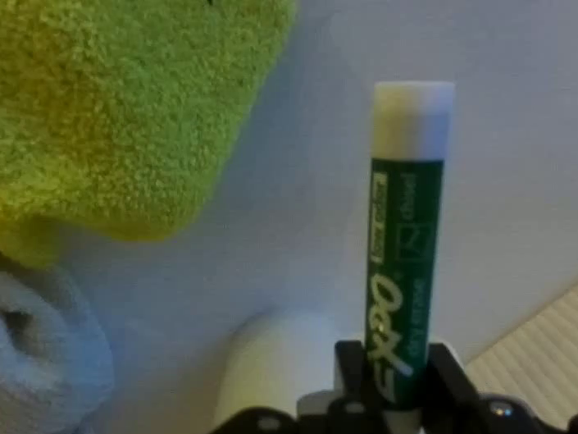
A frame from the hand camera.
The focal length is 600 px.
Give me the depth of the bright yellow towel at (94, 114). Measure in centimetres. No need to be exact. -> 19
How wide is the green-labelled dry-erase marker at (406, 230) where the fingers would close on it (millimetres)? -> 16
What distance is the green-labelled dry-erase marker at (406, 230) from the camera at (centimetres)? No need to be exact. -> 14
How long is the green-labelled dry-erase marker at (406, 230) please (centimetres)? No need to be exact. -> 8
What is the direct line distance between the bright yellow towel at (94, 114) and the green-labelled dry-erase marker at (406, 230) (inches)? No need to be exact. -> 4
